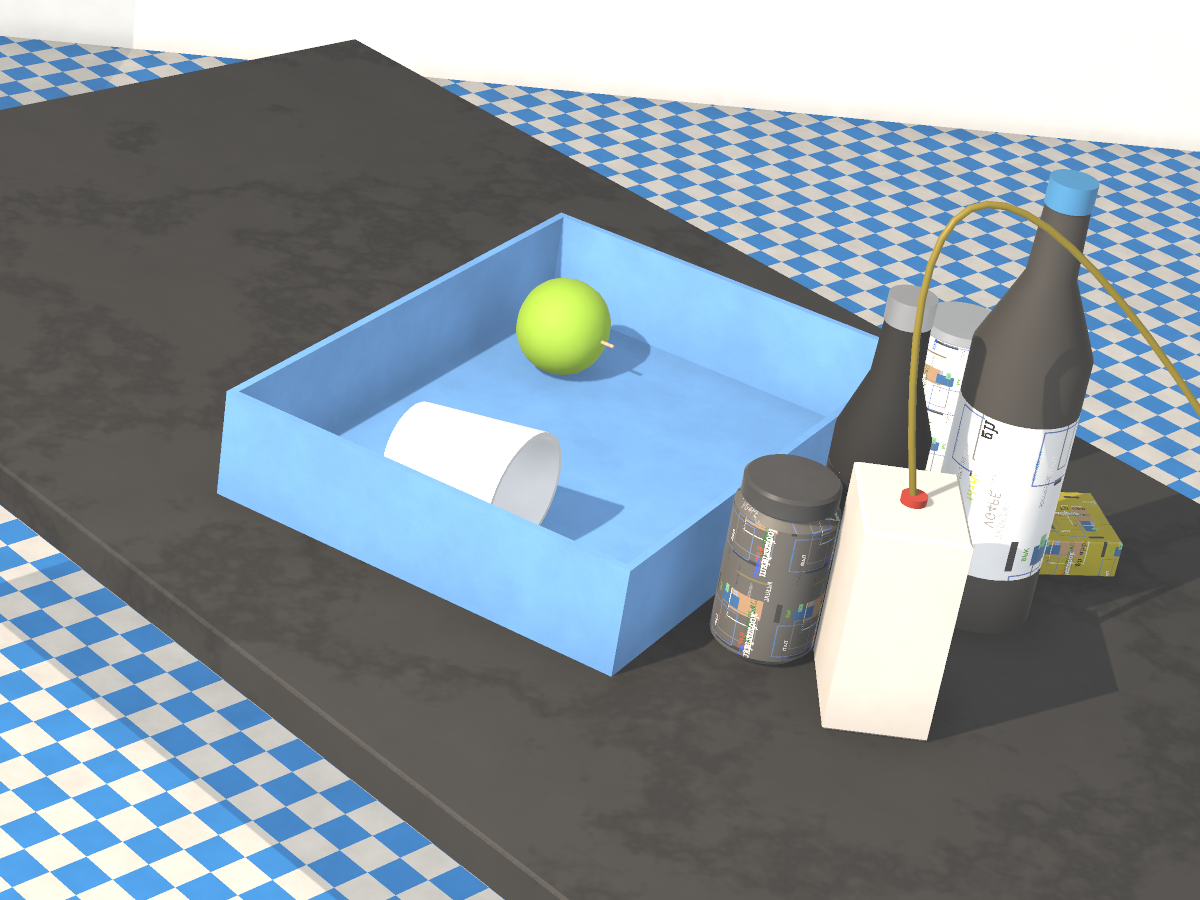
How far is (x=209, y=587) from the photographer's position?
1.750m

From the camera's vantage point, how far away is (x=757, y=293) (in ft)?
6.736

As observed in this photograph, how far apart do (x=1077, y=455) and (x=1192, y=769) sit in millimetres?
386

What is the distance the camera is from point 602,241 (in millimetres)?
2108

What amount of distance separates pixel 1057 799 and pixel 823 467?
244 millimetres

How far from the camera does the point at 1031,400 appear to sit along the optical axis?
1754 mm

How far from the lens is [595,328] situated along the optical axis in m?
2.022

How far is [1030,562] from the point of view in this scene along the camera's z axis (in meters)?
1.820

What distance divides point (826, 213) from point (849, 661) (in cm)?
273.1

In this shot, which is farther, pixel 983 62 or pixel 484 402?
pixel 983 62

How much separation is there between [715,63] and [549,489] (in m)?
2.890

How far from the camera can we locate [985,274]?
4.258 meters

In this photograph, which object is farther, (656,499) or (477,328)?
(477,328)

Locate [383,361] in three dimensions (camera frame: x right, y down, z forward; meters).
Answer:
(-0.148, -0.060, 1.963)

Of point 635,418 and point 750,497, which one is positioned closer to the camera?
point 750,497

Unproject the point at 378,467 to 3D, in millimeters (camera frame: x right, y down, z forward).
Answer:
(-136, 11, 1768)

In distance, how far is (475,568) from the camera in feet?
5.758

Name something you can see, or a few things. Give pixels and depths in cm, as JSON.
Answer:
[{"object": "bottle", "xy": [1022, 414], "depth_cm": 176.0}, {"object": "jar", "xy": [777, 559], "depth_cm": 172.3}]
